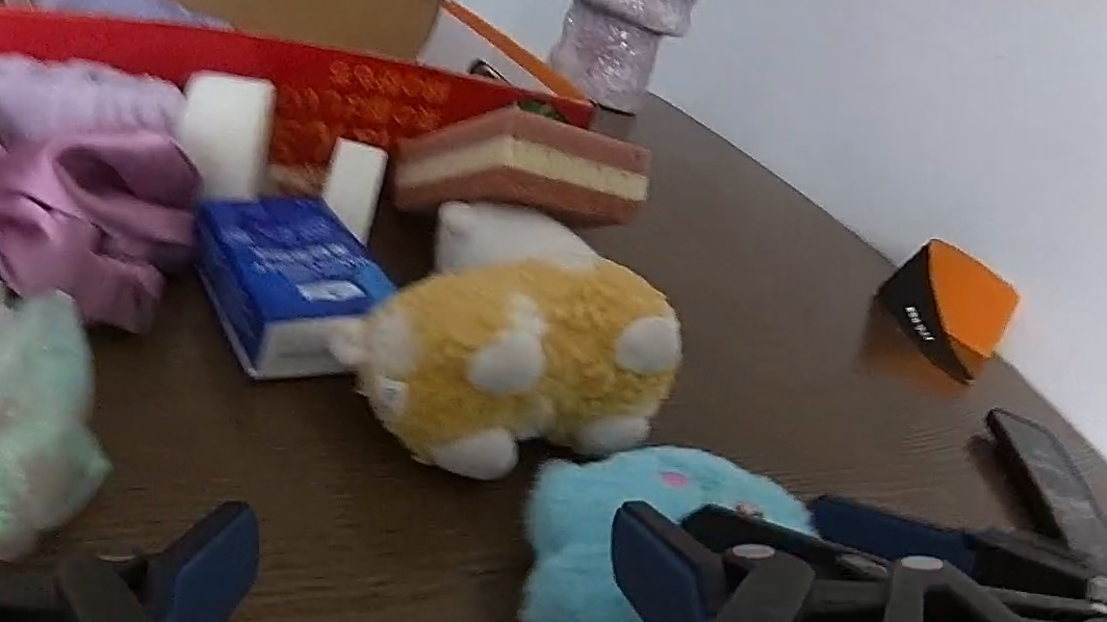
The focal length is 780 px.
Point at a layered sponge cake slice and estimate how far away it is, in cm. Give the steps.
Position in the image: (523, 170)
Endpoints: (518, 204), (526, 112)
Span in pixels = √((526 - 518)² + (204 - 112)²) = 92 px
Real span ≈ 3.5 cm
Distance from the camera = focal length · real span / span in pixels = 780 · 3.5 / 92 = 29.7 cm
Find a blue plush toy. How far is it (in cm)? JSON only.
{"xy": [571, 587], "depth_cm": 17.4}
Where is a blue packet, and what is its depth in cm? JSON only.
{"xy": [289, 274], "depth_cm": 24.8}
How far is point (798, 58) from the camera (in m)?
0.77
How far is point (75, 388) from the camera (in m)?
0.16
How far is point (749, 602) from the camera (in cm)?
8.3
